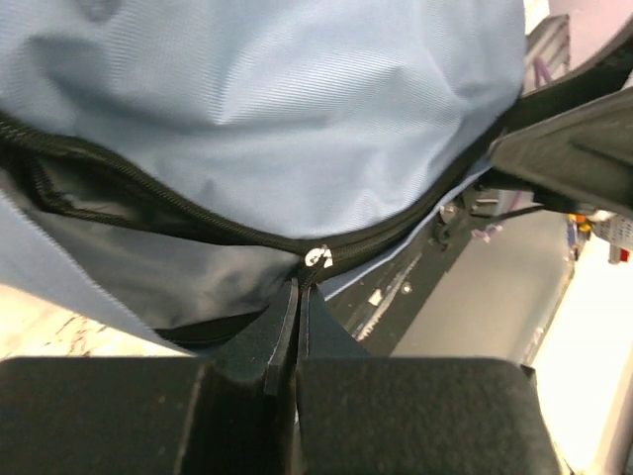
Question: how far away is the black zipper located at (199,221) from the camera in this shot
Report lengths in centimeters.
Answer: 14.7 cm

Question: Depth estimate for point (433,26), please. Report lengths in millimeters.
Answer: 205 mm

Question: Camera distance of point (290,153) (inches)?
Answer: 6.6 in

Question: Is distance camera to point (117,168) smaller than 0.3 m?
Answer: yes

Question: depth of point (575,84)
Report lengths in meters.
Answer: 0.238 m

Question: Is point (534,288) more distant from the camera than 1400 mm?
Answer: no

